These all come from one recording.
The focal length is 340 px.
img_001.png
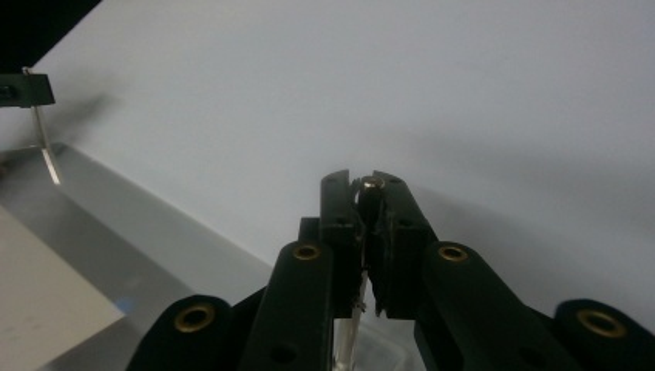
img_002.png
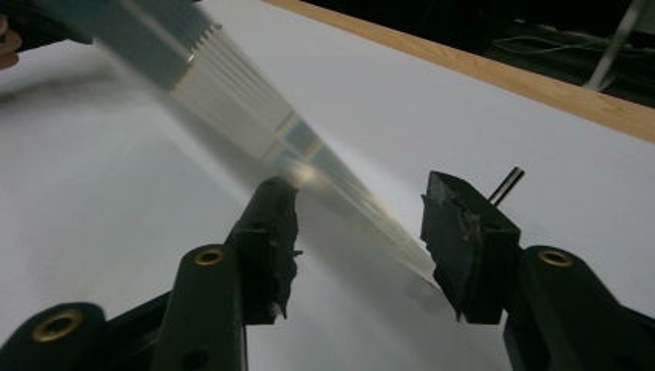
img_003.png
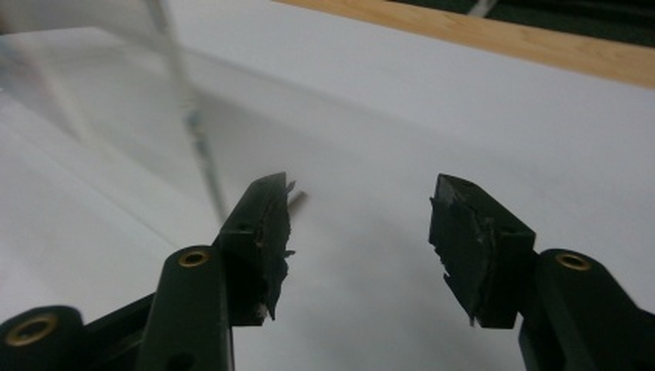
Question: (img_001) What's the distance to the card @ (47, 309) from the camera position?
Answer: about 19.2 cm

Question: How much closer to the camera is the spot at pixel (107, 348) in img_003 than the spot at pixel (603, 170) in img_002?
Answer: 16.1 cm

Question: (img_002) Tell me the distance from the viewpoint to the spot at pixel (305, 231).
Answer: about 20.3 cm

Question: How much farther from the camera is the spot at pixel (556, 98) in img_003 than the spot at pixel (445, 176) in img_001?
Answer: 10.6 cm

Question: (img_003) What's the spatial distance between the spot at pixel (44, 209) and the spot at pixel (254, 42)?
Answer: about 22.6 cm

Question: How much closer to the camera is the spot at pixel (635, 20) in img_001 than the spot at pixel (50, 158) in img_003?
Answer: 11.4 cm

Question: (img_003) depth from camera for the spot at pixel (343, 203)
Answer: about 21.0 cm

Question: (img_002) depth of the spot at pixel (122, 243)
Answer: about 20.6 cm

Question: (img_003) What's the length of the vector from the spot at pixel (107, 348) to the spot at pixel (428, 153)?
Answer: about 20.5 cm

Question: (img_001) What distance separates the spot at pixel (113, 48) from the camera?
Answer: about 36.1 cm

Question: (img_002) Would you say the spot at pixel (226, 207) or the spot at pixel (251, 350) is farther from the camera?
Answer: the spot at pixel (226, 207)

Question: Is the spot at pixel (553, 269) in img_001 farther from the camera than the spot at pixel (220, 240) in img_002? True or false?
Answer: false

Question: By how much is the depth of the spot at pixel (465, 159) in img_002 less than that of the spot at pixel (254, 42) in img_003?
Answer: 9.5 cm

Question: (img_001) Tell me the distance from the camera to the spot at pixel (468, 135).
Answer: about 14.8 cm

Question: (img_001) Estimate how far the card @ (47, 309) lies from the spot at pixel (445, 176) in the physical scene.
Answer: about 23.0 cm

